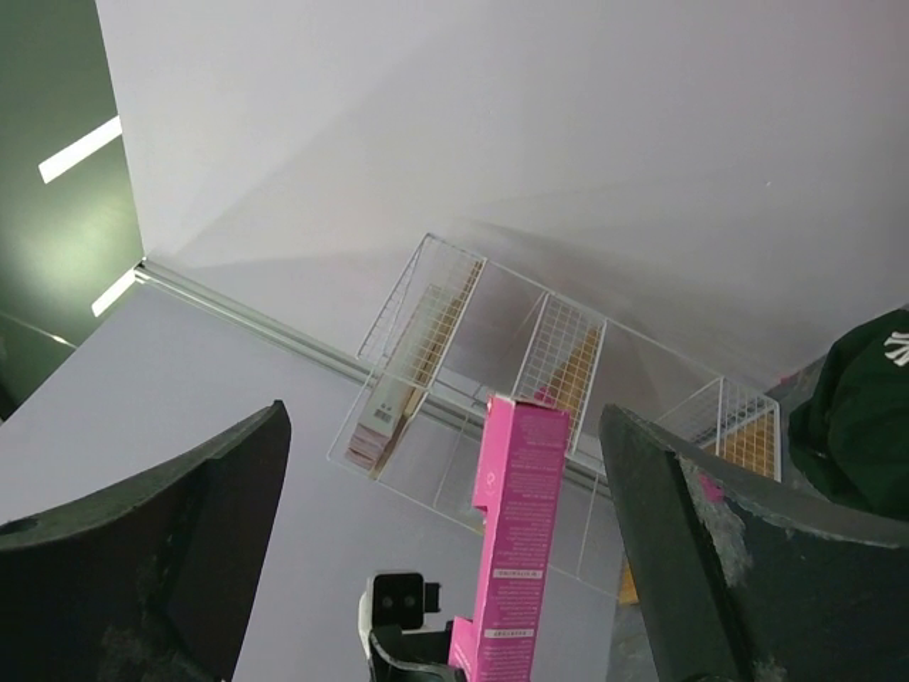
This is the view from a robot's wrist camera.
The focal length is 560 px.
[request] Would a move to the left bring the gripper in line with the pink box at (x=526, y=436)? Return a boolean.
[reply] False
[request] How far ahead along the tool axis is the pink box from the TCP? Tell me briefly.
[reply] Roughly 2.3 inches ahead of the tips.
